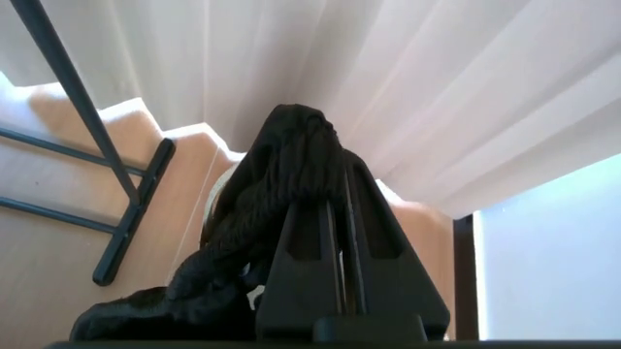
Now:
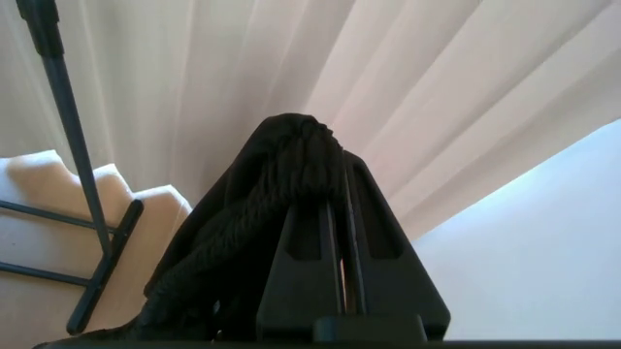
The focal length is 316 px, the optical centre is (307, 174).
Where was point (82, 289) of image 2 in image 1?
[109, 236]
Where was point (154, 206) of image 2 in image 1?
[187, 148]
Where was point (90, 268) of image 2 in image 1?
[117, 214]
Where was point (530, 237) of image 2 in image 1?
out of view
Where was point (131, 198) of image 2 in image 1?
[161, 137]
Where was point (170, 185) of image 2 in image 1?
[205, 124]
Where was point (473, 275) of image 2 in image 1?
[595, 252]
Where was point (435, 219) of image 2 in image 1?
[536, 175]
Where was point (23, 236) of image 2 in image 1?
[46, 174]
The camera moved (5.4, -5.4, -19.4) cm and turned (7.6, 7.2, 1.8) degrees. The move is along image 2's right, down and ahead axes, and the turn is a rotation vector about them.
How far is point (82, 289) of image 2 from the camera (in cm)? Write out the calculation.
Same point in image 1: (109, 236)
Lens distortion: small
Corrected for the turn = (109, 236) rotated by (-7.6, -7.2, -1.8) degrees = (42, 297)
Shift in x = 42 - 82 = -40 px
Pixels from centre = 42 - 307 = -265 px
Depth = (focal length * move right - pixels from centre * move ahead) / shift = (316 * 5.4 - (-265) * (-19.4)) / (-40) = (1706.4 - 5141) / (-40) = -3434.6 / (-40) = 85.9 cm
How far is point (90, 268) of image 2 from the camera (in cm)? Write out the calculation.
Same point in image 1: (117, 214)
Lens distortion: small
Corrected for the turn = (117, 214) rotated by (-7.6, -7.2, -1.8) degrees = (54, 271)
Shift in x = 54 - 90 = -36 px
Pixels from centre = 54 - 307 = -253 px
Depth = (focal length * move right - pixels from centre * move ahead) / shift = (316 * 5.4 - (-253) * (-19.4)) / (-36) = (1706.4 - 4908.2) / (-36) = -3201.8 / (-36) = 88.9 cm
